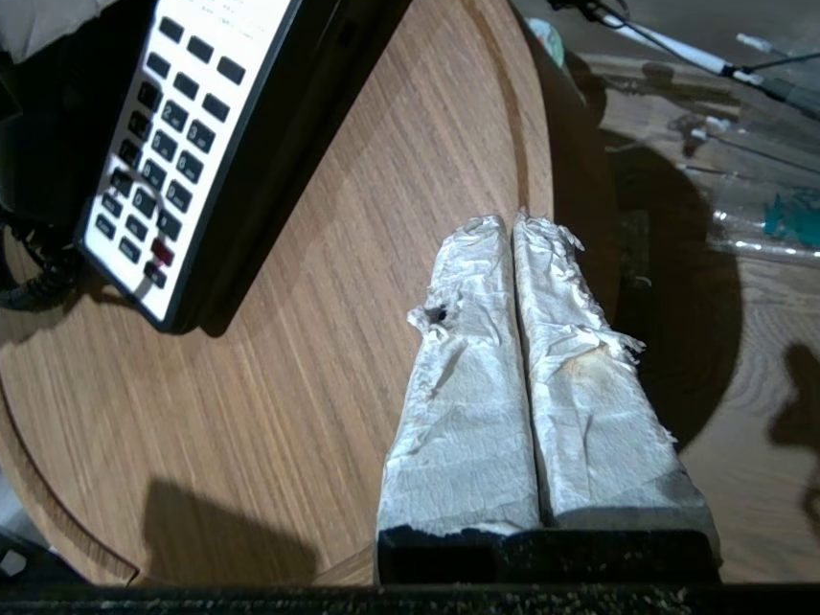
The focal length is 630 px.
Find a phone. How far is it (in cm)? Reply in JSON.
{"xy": [271, 3], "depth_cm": 25.0}
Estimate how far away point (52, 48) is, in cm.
27.8
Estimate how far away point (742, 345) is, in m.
0.748
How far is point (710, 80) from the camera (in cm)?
71.3
